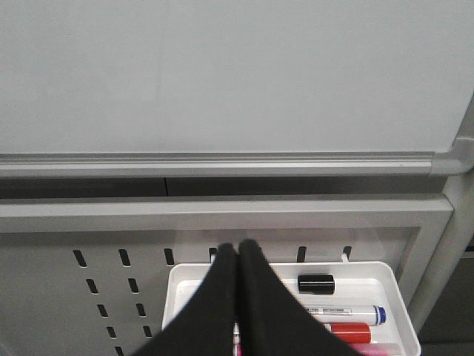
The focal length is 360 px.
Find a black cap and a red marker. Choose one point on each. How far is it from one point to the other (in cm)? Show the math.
Black cap: at (317, 283), depth: about 33.3 cm
Red marker: at (344, 332), depth: about 30.5 cm
Difference across the image: about 3.6 cm
Depth difference = 33.3 - 30.5 = 2.8 cm
Distance = sqrt(difference across the image^2 + depth difference^2) = sqrt(3.6^2 + 2.8^2) = 4.6 cm
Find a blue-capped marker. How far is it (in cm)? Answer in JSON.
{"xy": [349, 312], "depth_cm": 31.9}
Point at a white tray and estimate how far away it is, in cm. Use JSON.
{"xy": [392, 285], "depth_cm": 32.1}
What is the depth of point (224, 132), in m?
0.26
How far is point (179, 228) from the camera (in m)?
0.32
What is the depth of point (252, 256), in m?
0.10
